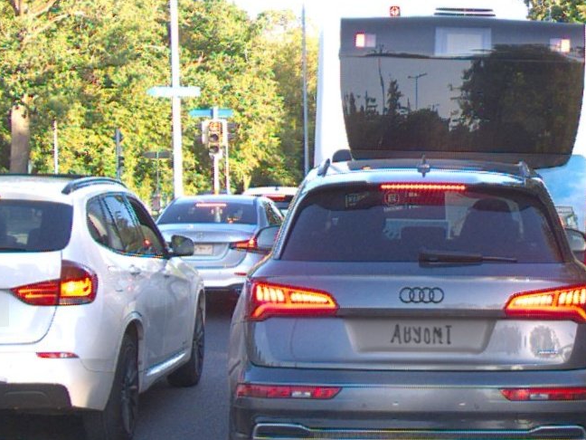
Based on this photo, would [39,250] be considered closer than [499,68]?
Yes

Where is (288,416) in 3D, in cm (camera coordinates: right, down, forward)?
(-1, 83, 655)

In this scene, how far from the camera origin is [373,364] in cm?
651

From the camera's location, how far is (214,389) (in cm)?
1147

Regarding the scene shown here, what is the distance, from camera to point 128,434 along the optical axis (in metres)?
8.55

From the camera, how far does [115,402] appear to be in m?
8.37

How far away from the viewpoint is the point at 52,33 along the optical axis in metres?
76.5

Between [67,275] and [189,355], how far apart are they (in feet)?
9.56

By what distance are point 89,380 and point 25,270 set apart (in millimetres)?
689

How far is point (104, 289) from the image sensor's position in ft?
27.2

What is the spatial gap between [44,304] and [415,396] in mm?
2420

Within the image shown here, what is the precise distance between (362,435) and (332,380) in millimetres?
279

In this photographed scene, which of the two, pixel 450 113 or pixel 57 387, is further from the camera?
pixel 450 113

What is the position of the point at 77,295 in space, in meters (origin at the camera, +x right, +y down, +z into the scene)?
(-1.26, 0.42, 8.81)

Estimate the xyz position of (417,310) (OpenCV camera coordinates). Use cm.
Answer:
(56, 39, 656)

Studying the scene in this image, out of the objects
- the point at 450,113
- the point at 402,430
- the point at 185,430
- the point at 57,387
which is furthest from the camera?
the point at 450,113

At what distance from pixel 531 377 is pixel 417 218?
33.8 inches

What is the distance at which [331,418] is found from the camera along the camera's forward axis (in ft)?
21.5

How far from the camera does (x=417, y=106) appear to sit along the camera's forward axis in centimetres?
1226

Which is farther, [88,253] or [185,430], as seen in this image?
[185,430]

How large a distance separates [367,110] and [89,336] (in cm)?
471

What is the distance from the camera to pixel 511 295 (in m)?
6.45

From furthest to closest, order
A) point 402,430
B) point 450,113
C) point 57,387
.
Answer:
point 450,113
point 57,387
point 402,430
